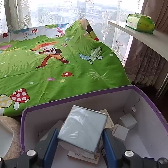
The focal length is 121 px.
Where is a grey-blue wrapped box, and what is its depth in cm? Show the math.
Location: (82, 130)
Edges: (62, 124), (101, 137)
Apparent size = √((101 - 62)² + (137 - 124)²) = 41 px
Physical size ≈ 4.0 cm
Distance from the camera = focal length × physical size / apparent size = 121 × 4.0 / 41 = 11.8 cm
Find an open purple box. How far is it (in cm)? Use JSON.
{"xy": [165, 126], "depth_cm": 23.2}
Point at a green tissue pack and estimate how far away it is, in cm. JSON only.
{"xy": [139, 23], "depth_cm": 44.1}
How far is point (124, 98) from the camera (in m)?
0.34
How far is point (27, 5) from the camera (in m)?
0.52
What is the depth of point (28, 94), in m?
0.29
